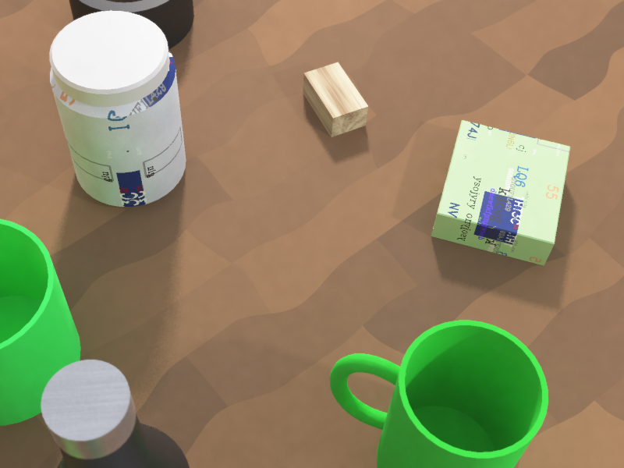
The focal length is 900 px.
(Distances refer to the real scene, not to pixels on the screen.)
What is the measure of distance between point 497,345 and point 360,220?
0.186 metres

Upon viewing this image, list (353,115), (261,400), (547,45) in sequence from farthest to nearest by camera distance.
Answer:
(547,45) → (353,115) → (261,400)

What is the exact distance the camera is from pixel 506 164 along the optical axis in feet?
2.089

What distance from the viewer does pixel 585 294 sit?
2.007 ft

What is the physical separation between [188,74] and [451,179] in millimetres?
230

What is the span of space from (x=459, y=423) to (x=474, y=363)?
65mm

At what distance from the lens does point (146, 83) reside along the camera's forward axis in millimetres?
546

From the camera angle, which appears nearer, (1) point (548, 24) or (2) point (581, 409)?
(2) point (581, 409)

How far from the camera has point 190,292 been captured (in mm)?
599

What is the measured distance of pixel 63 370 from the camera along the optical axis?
12.32 inches

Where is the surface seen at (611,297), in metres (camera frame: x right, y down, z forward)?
(0.204, 0.043, 0.611)

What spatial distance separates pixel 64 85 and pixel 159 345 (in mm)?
173

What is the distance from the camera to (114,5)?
0.683 metres

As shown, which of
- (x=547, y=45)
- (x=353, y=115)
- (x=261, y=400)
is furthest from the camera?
(x=547, y=45)

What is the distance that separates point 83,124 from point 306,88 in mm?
197

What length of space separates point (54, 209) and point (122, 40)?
14.0 centimetres

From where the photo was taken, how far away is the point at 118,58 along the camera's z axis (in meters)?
0.554

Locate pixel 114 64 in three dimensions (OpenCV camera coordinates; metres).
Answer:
(-0.121, -0.104, 0.551)

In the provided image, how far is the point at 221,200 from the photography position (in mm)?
643

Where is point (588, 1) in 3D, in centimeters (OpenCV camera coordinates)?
(24.1, -20.3, 78.1)

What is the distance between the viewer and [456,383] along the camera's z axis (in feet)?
1.732

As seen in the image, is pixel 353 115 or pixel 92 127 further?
pixel 353 115

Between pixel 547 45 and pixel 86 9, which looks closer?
pixel 86 9
